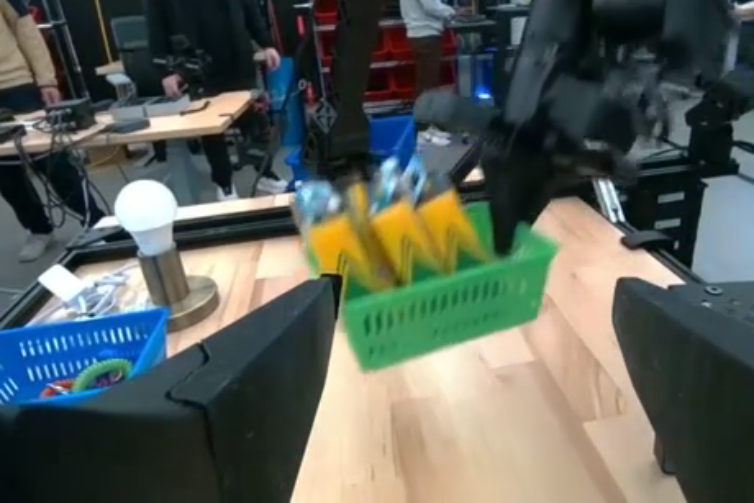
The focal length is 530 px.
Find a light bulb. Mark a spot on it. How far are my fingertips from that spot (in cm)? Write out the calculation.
Where the fingertips would meet: pixel (479, 305), depth ≈ 11.0 cm
Light bulb: pixel (148, 205), depth ≈ 53.5 cm
Forward = object depth − fingertip depth = 53.5 − 11.0 = 42.5 cm
Right of the fingertips ≈ -29.6 cm
Down from the fingertips ≈ -2.6 cm
Distance = √(forward² + right² + down²) = √(42.5² + (-29.6)² + (-2.6)²) = 51.9 cm
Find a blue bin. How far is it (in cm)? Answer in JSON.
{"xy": [30, 356], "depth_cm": 47.6}
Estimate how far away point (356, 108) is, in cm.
67.8
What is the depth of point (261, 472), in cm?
7.3
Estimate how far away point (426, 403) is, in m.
0.431
